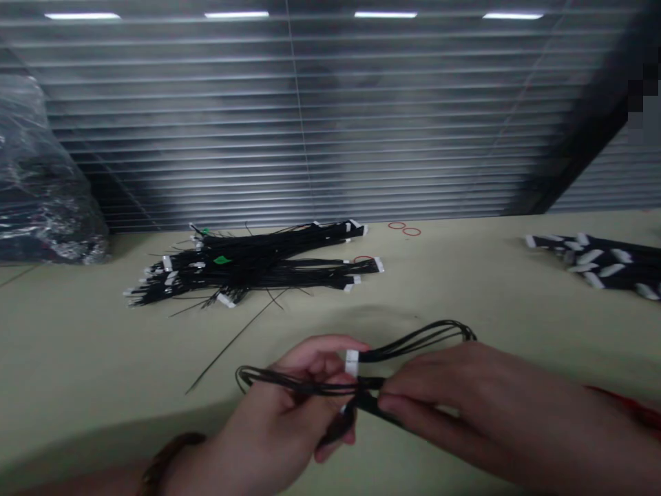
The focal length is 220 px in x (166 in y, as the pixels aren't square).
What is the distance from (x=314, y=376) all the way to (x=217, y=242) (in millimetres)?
336

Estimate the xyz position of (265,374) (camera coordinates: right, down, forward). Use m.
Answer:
(-0.044, 0.113, 0.145)

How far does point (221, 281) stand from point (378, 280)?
230mm

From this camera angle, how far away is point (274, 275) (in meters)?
0.324

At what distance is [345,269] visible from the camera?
0.331 meters

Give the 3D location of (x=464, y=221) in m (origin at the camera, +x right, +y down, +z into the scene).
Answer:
(0.304, -0.079, 0.500)

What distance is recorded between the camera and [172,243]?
1.438 ft

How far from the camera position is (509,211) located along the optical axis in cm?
51.3

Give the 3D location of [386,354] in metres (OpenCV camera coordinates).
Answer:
(0.040, 0.102, 0.157)

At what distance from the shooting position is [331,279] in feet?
1.046

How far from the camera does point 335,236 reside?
0.425m

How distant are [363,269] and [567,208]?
56.7cm

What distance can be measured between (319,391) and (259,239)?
0.326 metres

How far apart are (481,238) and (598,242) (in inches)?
5.71

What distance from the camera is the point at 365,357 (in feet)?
0.513

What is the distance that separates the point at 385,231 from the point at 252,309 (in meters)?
0.324

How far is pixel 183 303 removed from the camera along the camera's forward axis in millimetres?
284

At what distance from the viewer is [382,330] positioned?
0.248m
